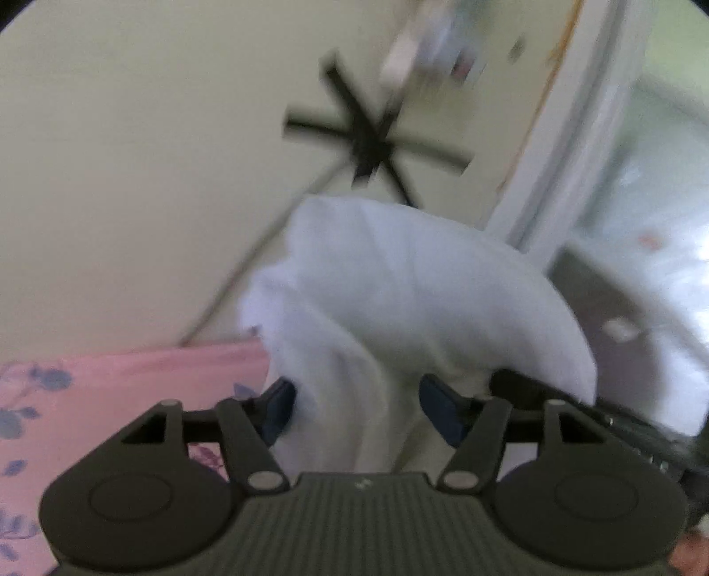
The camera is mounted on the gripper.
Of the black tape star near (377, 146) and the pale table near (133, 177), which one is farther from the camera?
the black tape star
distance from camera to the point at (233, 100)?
205 millimeters
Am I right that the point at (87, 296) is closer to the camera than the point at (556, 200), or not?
yes
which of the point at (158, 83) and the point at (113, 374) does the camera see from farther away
the point at (113, 374)
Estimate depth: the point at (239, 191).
259 millimeters
